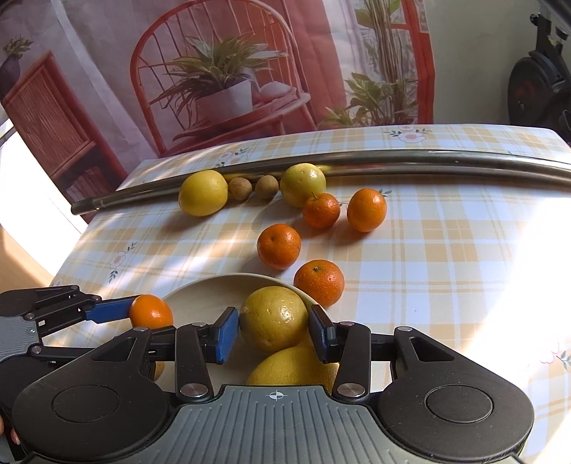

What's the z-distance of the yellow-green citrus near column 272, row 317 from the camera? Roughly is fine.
13 centimetres
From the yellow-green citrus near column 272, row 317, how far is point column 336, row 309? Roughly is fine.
8 centimetres
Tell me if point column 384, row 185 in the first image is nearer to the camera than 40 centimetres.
yes
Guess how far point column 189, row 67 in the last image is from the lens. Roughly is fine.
49 centimetres
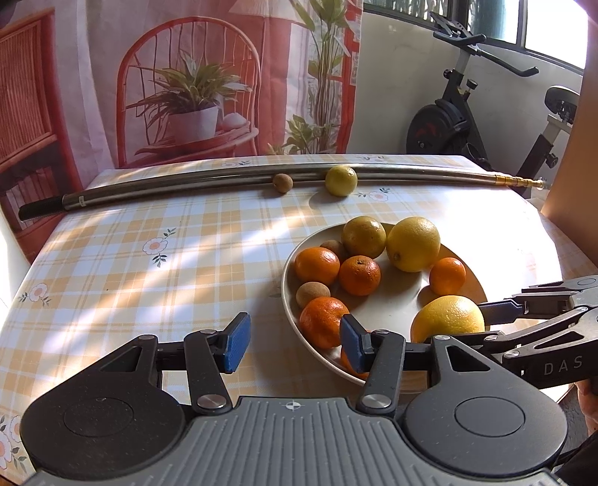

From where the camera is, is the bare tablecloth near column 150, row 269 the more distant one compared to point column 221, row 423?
yes
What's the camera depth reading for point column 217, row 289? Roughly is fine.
25 centimetres
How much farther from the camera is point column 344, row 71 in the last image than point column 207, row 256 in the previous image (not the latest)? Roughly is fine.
61 centimetres
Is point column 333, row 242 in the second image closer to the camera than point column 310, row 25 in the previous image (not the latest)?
yes
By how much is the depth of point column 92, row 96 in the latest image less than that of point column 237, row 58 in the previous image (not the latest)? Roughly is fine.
11 centimetres
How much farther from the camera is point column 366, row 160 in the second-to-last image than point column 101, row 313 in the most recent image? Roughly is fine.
4 centimetres
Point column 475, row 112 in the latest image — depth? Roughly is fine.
110 centimetres
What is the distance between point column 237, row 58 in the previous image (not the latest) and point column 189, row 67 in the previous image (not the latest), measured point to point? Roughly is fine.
11 centimetres
